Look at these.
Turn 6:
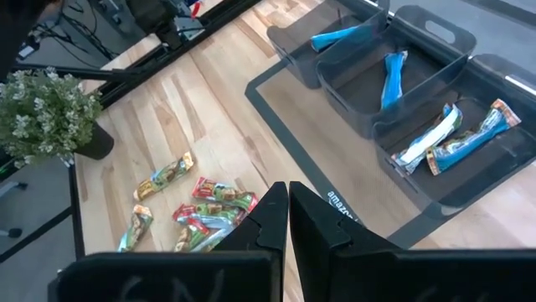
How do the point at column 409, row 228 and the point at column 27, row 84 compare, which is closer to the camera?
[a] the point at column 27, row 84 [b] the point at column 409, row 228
[b] the point at column 409, row 228
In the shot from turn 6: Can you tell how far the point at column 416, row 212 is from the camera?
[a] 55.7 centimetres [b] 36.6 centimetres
[b] 36.6 centimetres
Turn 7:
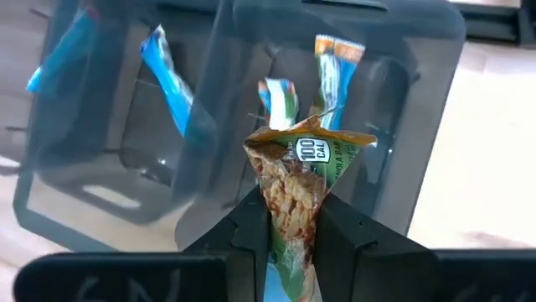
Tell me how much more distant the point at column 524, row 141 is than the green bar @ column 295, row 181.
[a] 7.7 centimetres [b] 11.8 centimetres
[b] 11.8 centimetres
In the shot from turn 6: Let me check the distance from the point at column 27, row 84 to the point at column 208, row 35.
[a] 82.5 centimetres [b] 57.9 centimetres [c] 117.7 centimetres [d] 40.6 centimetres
[d] 40.6 centimetres
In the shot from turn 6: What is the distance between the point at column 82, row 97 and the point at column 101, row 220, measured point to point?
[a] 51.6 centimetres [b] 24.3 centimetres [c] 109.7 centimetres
[b] 24.3 centimetres
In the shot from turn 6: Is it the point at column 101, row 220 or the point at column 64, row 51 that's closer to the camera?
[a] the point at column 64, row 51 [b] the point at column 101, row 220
[b] the point at column 101, row 220
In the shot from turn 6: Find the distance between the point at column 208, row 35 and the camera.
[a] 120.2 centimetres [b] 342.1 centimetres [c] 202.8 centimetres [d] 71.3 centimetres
[d] 71.3 centimetres
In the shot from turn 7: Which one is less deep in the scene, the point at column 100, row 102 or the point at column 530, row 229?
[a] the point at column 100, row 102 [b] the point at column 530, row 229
[b] the point at column 530, row 229
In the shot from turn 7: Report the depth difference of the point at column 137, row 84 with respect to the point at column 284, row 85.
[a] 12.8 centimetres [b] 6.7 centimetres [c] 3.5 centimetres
[b] 6.7 centimetres
